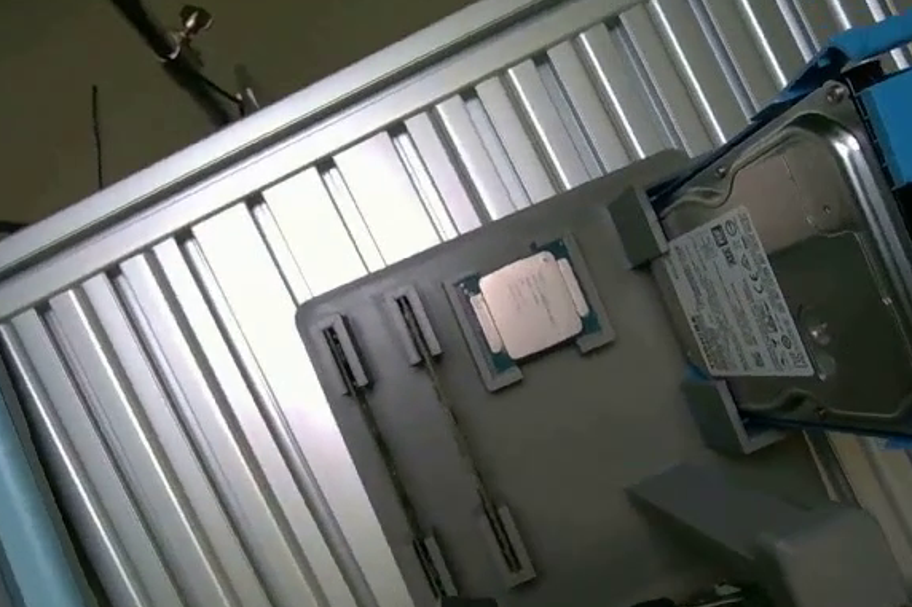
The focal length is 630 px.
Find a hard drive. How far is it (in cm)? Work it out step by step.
Location: (790, 273)
Endpoints: (739, 143), (851, 429)
Apparent size = sqrt((851 - 739)**2 + (429 - 143)**2) = 307 px
True size ~ 10.1 cm
Distance = focal length * true size / apparent size = 630 * 10.1 / 307 = 20.7 cm
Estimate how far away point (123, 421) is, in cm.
31.5
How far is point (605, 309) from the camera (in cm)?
30.4
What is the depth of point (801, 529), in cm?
17.2
